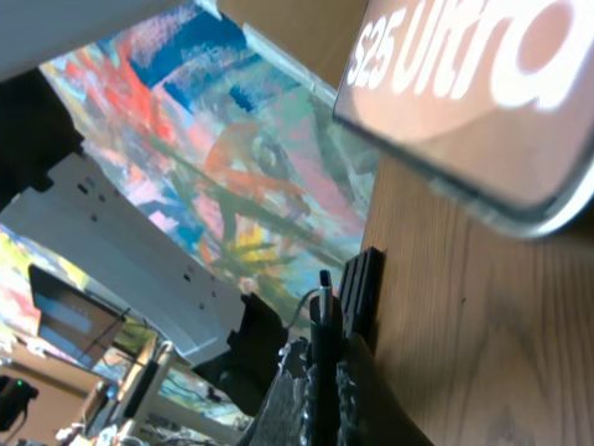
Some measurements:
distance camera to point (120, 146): 110.0 cm
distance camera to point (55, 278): 178.9 cm
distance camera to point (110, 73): 93.4 cm
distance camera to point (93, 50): 90.2 cm
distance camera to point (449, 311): 37.4 cm
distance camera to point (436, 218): 47.7 cm
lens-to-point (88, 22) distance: 20.7 cm
